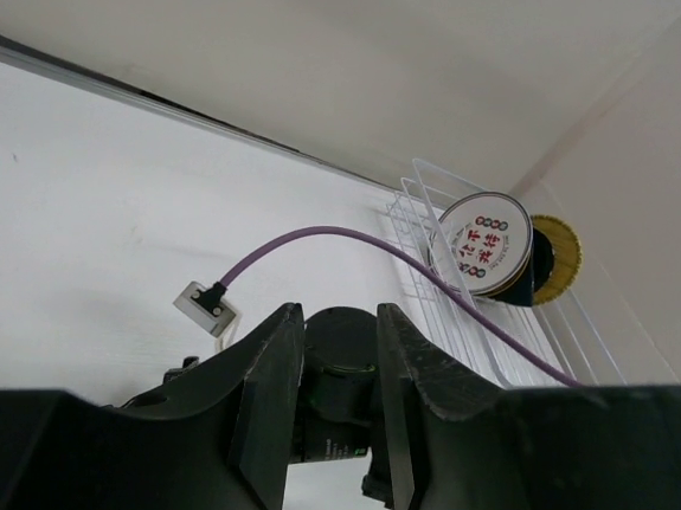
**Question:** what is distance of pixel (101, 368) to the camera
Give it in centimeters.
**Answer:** 39.5cm.

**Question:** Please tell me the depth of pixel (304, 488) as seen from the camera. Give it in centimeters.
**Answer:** 42.9cm.

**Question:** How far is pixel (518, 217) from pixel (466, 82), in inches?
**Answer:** 9.8in.

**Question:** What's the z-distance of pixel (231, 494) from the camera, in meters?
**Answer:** 0.072m.

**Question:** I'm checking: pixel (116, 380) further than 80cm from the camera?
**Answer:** Nope.

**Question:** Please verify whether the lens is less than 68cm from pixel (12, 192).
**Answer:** Yep.

